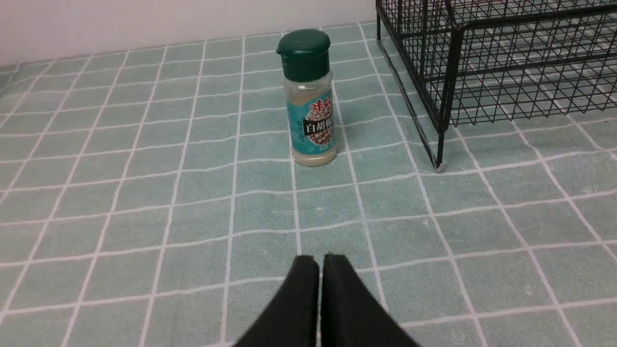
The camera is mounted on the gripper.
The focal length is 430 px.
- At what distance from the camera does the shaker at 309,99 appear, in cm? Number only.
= 31.8
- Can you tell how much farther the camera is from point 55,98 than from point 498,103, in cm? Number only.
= 8.0
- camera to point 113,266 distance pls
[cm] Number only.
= 29.2
